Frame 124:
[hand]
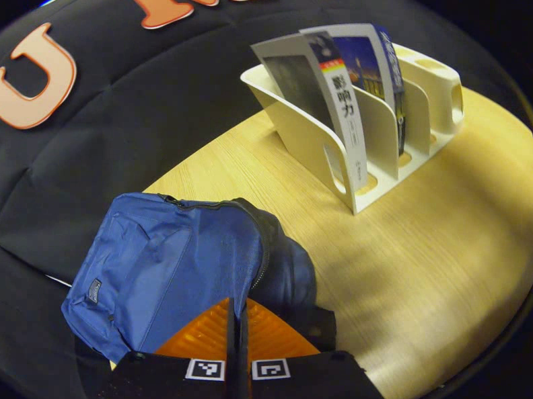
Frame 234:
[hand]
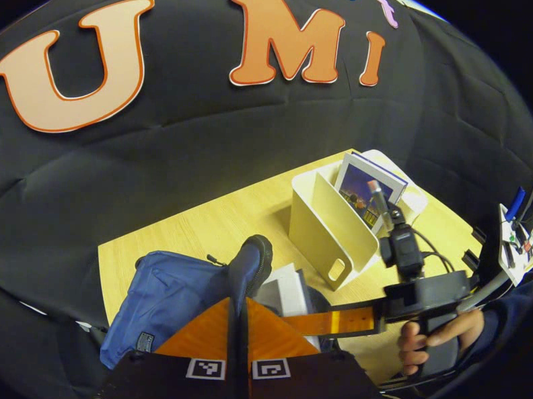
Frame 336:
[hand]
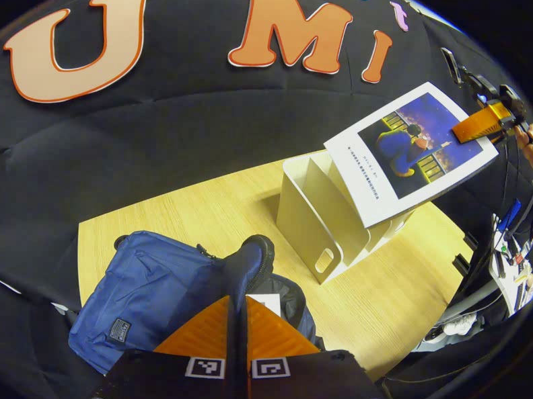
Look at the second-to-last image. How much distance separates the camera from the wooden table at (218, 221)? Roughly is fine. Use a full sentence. Measured from the camera, the wooden table at (218, 221) is 60 cm away.
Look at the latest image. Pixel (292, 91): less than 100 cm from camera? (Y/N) Y
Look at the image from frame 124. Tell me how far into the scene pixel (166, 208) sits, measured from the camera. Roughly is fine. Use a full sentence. In camera coordinates, pixel (166, 208) has a depth of 29 cm.
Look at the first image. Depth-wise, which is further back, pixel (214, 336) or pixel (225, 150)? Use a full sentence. Seen from the camera, of pixel (214, 336) and pixel (225, 150) the further one is pixel (225, 150).
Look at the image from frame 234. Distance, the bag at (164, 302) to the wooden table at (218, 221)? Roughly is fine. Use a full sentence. The direct distance between the bag at (164, 302) and the wooden table at (218, 221) works out to 33 cm.
